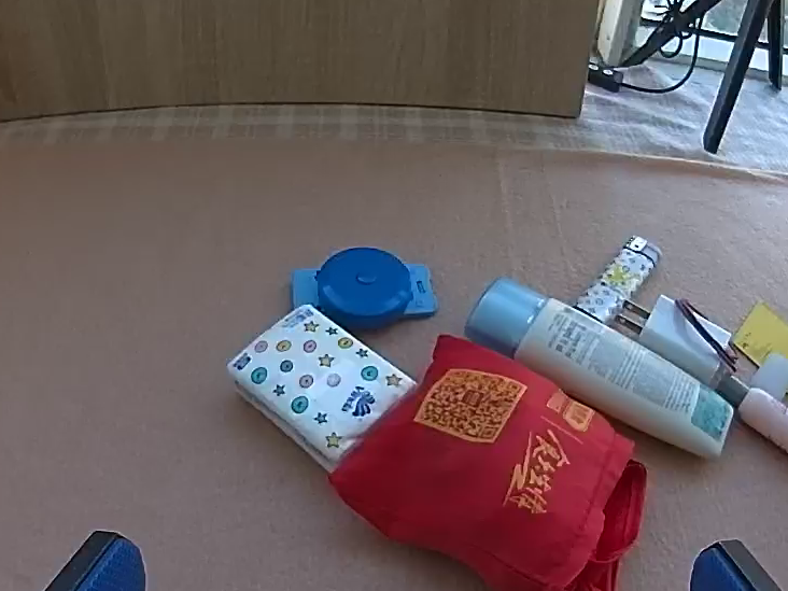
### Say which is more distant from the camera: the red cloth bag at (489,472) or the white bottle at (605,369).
The white bottle

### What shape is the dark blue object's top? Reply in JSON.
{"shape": "round"}

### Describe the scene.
Several everyday items lie on a tan cloth-like surface, including a red fabric bag with gold print, a patterned tissue pack, a round blue object and a white bottle with a light blue cap. To the right are a patterned lighter-like item, a white plug adapter and a few small things partly cut off. A wooden panel stands behind, with black legs and a cable near a bright window at the top right.

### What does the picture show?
A red bag, a tissue pack, a bottle and other small household items scattered on a tan surface, with gripper tips at the bottom corners.

